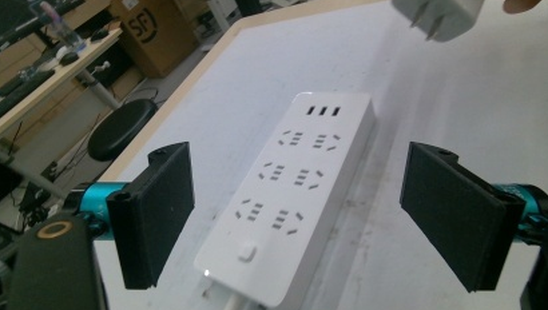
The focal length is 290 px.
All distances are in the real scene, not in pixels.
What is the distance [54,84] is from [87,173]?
83.7 centimetres

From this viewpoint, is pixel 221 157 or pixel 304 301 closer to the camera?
pixel 304 301

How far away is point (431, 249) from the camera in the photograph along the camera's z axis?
202 millimetres

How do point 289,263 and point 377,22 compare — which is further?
point 377,22

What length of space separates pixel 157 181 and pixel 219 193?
0.243 meters

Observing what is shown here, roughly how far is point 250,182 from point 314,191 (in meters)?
0.064

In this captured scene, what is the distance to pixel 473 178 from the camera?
7.6cm

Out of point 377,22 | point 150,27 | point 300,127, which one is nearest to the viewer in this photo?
point 300,127

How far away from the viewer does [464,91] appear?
0.283m

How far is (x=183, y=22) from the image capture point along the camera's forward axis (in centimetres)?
257.1

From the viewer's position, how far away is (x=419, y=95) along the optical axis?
302 mm

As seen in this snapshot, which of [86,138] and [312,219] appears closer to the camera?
[312,219]

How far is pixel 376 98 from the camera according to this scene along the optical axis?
1.061 ft

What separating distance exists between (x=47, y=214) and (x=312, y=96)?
1903 millimetres

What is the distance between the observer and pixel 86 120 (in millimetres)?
1686

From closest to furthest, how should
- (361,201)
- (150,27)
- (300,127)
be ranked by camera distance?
(361,201)
(300,127)
(150,27)

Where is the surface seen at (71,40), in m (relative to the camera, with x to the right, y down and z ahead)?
(-0.938, -0.529, 1.327)

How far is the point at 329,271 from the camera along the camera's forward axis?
0.217 m

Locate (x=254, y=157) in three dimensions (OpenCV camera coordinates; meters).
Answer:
(-0.022, 0.002, 0.335)

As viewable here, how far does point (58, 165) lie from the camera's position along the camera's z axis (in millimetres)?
2051

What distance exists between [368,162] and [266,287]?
145mm

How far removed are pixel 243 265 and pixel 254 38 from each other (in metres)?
0.470

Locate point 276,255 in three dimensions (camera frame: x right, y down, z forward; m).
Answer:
(0.001, 0.073, 0.210)
